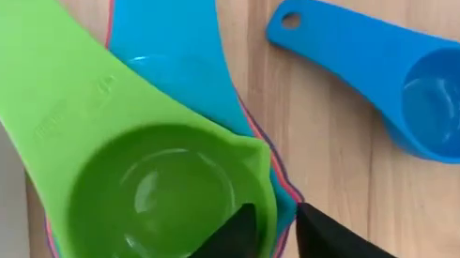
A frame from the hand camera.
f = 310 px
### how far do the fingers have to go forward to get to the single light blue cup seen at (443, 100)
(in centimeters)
The single light blue cup seen at (443, 100): 8.0 cm.

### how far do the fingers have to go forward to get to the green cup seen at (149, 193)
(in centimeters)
The green cup seen at (149, 193): 1.1 cm.

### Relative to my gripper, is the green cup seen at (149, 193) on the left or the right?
I'm going with left.

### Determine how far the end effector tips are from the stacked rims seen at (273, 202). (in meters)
It measures 0.010 m.

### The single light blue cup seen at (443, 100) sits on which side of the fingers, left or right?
Right, I think.

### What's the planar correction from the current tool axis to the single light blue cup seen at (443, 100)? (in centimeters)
Aligning the claw with the single light blue cup seen at (443, 100) in the gripper frame takes 10.1 cm to the right and 3.3 cm up.

